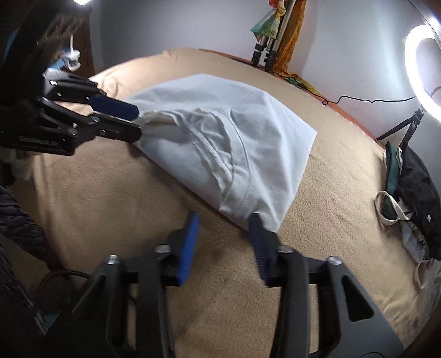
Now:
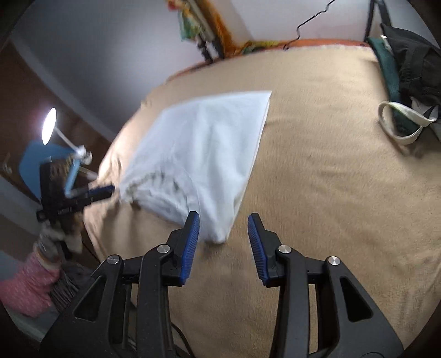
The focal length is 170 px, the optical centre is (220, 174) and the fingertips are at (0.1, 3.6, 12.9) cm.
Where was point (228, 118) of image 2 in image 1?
[285, 125]
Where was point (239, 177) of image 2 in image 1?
[292, 182]
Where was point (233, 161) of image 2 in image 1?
[288, 164]
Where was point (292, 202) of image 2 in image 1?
[319, 229]
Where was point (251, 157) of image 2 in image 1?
[301, 173]
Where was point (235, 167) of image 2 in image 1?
[290, 171]
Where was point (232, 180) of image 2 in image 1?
[289, 180]
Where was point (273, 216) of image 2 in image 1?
[305, 234]
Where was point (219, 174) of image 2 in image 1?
[278, 165]
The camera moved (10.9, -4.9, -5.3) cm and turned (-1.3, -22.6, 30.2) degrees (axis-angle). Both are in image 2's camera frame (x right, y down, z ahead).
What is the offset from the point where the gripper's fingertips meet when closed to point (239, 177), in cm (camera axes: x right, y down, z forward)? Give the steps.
In image 1: (292, 182)
Lens distortion: small
Without the rotation = (292, 182) rotated by (1.3, 22.6, -30.2) degrees = (380, 110)
Shift in x = 380 - 239 = 141 px
Pixels from centre = 380 - 220 = 160 px
Depth = (focal length * move right - pixels from centre * move ahead) / shift = (170 * 10.9 - 160 * (-5.3)) / 141 = (1853 - (-848)) / 141 = 2701 / 141 = 19.2 cm
Right of the camera = (x - centre x) * depth / focal length = (239 - 220) * 19.2 / 170 = 2.1 cm
Down from the camera = (y - centre y) * depth / focal length = (177 - 174) * 19.2 / 170 = 0.3 cm
From the fingertips = (right, down, depth) - fingertips = (2.1, 0.3, 19.2) - (0.1, 3.6, 12.9) = (2.0, -3.3, 6.3) cm
Would the fingertips close on that exact spot? no
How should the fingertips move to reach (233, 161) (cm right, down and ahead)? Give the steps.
In image 1: (288, 164)
Lens distortion: small
Without the rotation = (288, 164) rotated by (1.3, 22.6, -30.2) degrees = (361, 94)
Shift in x = 361 - 233 = 128 px
Pixels from centre = 361 - 220 = 141 px
Depth = (focal length * move right - pixels from centre * move ahead) / shift = (170 * 10.9 - 141 * (-5.3)) / 128 = (1853 - (-747.3)) / 128 = 2600.3 / 128 = 20.3 cm
Right of the camera = (x - centre x) * depth / focal length = (233 - 220) * 20.3 / 170 = 1.6 cm
Down from the camera = (y - centre y) * depth / focal length = (161 - 174) * 20.3 / 170 = -1.6 cm
From the fingertips = (right, down, depth) - fingertips = (1.6, -1.6, 20.3) - (0.1, 3.6, 12.9) = (1.5, -5.2, 7.4) cm
Would the fingertips close on that exact spot? no
